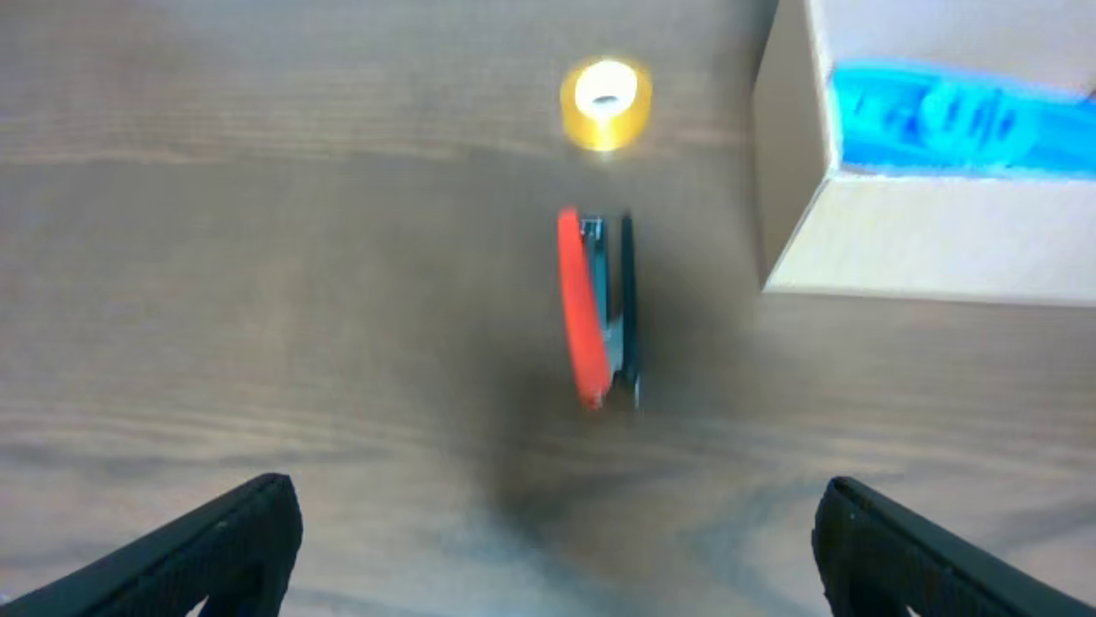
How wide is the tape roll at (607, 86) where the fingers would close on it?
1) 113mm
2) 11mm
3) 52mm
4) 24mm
3

